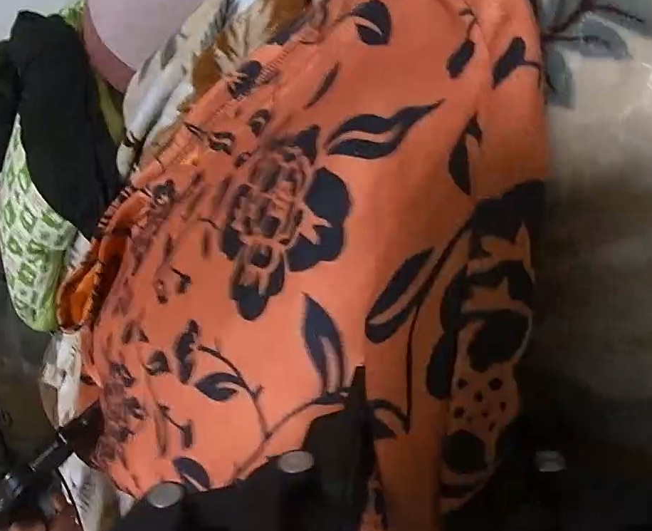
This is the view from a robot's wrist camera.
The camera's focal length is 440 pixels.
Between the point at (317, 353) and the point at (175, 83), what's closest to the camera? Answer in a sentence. The point at (317, 353) is closer to the camera.
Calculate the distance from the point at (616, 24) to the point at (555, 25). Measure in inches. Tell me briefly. Straight line: 0.9 inches.
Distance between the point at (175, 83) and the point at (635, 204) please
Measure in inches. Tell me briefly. Roughly 16.1 inches in a straight line.
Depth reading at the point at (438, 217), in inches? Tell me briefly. 3.9 inches or so.
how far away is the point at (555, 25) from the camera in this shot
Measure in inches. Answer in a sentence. That's 4.4 inches.
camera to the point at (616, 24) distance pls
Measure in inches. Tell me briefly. Roughly 3.7 inches.
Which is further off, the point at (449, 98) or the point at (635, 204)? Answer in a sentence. The point at (449, 98), it's more distant.
